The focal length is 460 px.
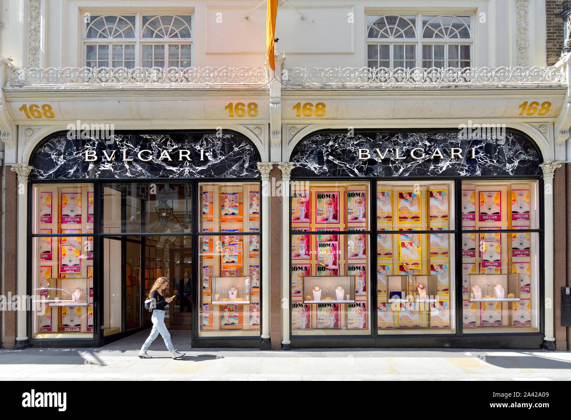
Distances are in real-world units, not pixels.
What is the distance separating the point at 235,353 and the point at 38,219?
576cm

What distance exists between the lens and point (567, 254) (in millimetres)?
10844

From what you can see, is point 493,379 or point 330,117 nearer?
point 493,379

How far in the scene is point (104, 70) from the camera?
35.0 feet

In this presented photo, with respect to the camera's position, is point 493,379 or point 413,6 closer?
point 493,379

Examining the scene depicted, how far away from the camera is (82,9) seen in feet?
38.4

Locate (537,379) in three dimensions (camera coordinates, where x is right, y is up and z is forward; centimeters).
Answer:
(460, -309, 839)

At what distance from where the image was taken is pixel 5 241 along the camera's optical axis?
10.8 meters

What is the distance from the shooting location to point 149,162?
11000 mm

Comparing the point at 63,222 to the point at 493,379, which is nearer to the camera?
the point at 493,379

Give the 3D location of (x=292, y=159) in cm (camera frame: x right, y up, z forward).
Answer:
(16, 120, 1102)

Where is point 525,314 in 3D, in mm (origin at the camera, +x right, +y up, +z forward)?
(5834, -2531, 11172)

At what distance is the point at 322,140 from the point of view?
11.0m

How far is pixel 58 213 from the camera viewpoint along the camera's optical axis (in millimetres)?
11297

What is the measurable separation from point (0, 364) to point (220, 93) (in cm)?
731

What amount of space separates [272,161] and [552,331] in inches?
303

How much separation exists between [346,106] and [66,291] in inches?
318

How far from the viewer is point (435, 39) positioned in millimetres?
11828

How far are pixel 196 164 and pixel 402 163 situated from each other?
4908 mm

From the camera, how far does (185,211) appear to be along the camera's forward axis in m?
11.2

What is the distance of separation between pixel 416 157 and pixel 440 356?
15.0 feet
